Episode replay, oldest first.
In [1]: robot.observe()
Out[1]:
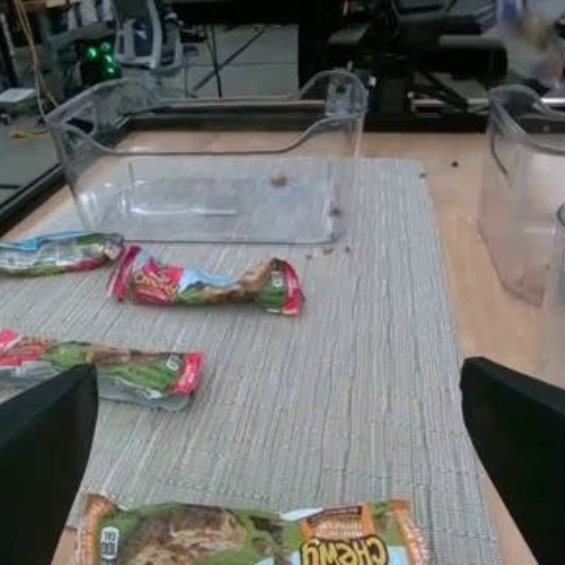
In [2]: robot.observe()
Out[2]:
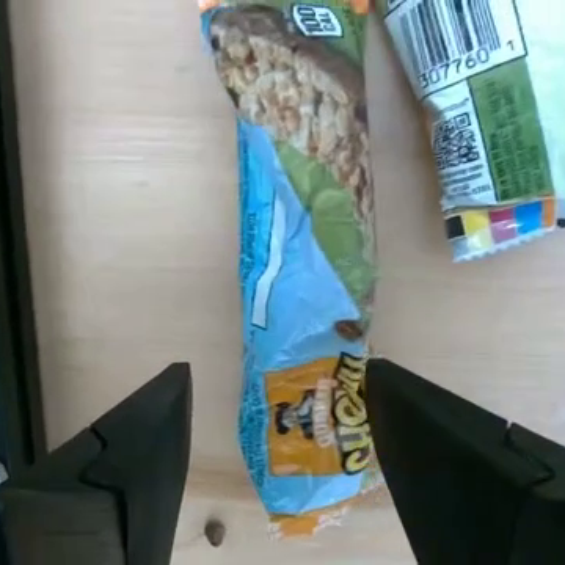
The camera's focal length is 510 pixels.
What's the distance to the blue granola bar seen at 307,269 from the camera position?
Approximately 0.11 m
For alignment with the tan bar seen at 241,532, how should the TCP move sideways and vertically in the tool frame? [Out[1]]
Left: 0.01 m, then down: 0.10 m
